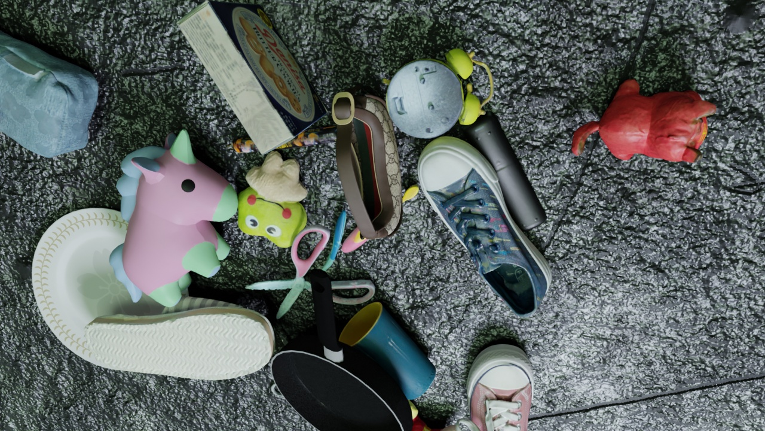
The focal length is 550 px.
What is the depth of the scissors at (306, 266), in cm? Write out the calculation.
Opposite edges: (320, 226), (256, 289)
Actual size across the view ≈ 11.8 cm
Size in the image = sqrt((320 - 256)^2 + (289 - 226)^2) = 90 px
Distance = focal length * actual size / size in the image = 550 * 11.8 / 90 = 72.1 cm
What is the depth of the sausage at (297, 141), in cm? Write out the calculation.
Opposite edges: (232, 147), (336, 134)
Actual size across the view ≈ 12.7 cm
Size in the image = sqrt((336 - 232)^2 + (147 - 134)^2) = 105 px
Distance = focal length * actual size / size in the image = 550 * 12.7 / 105 = 66.5 cm
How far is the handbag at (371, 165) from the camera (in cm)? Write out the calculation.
Opposite edges: (357, 94), (379, 238)
Actual size across the view ≈ 15.7 cm
Size in the image = sqrt((379 - 357)^2 + (238 - 94)^2) = 146 px
Distance = focal length * actual size / size in the image = 550 * 15.7 / 146 = 59.1 cm
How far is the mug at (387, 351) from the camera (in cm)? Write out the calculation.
Opposite edges: (353, 316), (431, 383)
Actual size across the view ≈ 13.6 cm
Size in the image = sqrt((431 - 353)^2 + (383 - 316)^2) = 103 px
Distance = focal length * actual size / size in the image = 550 * 13.6 / 103 = 72.6 cm
